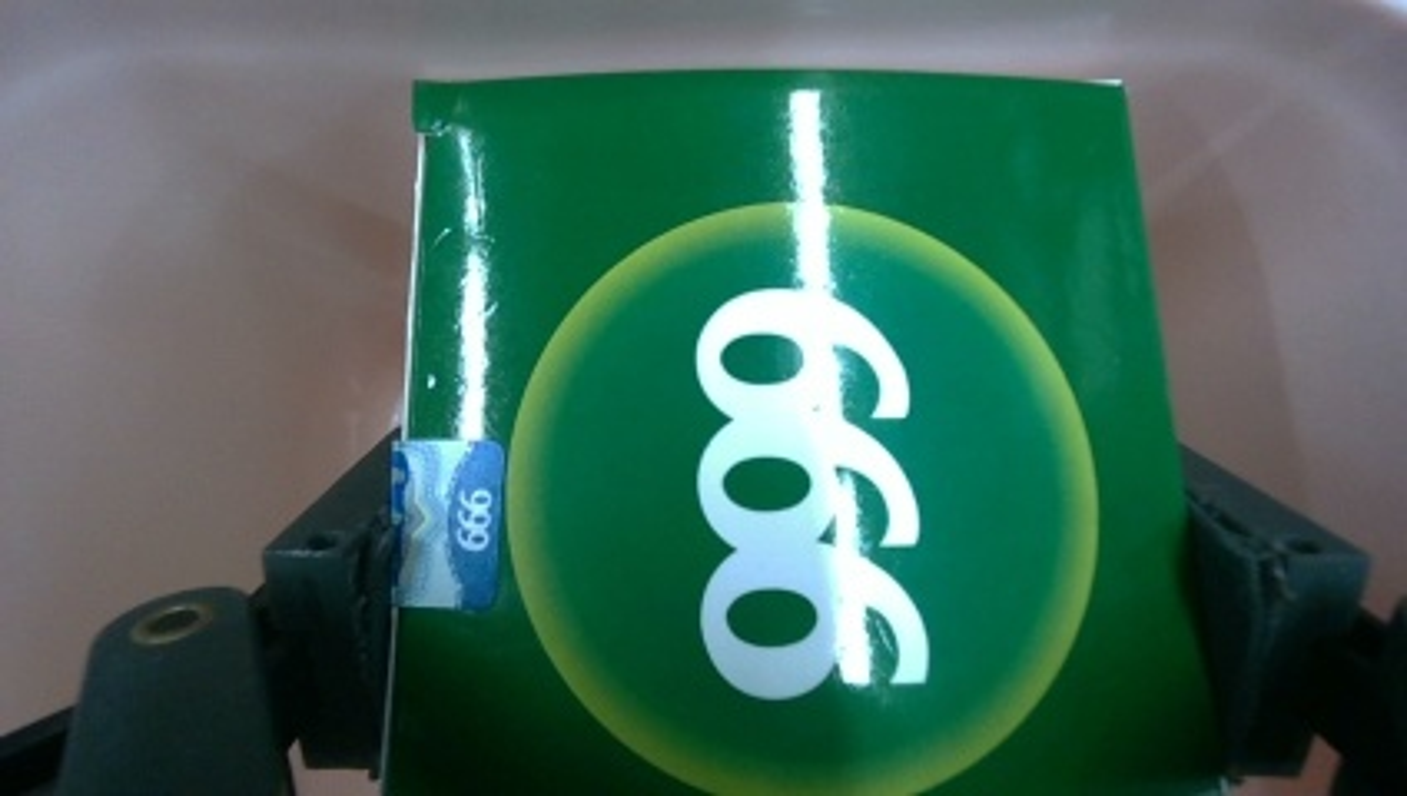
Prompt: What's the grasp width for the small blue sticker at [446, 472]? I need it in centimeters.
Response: 1.0 centimeters

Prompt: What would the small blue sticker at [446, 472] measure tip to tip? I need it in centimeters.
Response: 1.6 centimeters

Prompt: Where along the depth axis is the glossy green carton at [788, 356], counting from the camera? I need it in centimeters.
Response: 7.4 centimeters

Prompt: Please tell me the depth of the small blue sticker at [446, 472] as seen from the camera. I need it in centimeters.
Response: 7.2 centimeters

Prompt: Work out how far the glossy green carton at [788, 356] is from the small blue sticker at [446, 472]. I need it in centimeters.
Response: 3.6 centimeters

